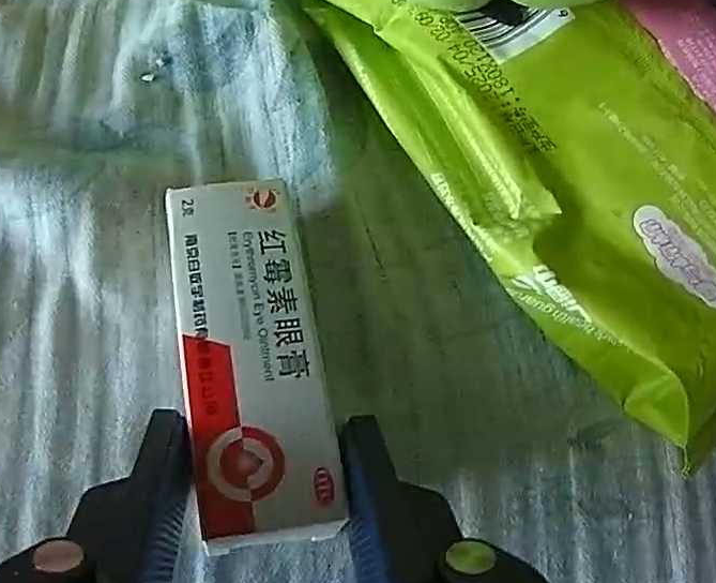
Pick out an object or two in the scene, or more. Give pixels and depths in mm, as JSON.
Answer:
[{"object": "box", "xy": [253, 360], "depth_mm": 110}]

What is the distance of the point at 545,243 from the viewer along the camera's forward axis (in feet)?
0.42

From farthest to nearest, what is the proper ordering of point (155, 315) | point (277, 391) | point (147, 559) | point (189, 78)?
point (189, 78), point (155, 315), point (277, 391), point (147, 559)

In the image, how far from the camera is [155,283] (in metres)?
0.14

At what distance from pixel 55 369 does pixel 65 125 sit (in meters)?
0.06

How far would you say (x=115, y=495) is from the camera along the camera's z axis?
0.282ft

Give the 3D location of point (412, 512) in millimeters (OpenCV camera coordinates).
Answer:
(8, 31, 89)

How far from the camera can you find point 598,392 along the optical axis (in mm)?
138

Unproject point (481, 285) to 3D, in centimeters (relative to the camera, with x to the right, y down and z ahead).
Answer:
(2.7, -0.1, 14.5)

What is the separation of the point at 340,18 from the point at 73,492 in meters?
0.13

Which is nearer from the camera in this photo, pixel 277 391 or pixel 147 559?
pixel 147 559

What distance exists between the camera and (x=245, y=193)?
12.8 centimetres

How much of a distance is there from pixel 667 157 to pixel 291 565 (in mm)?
118

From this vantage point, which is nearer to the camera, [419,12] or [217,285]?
[217,285]

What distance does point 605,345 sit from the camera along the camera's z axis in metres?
0.12

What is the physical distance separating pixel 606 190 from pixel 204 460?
10.0 cm

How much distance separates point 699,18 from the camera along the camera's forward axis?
149mm

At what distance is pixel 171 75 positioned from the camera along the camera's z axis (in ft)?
0.52
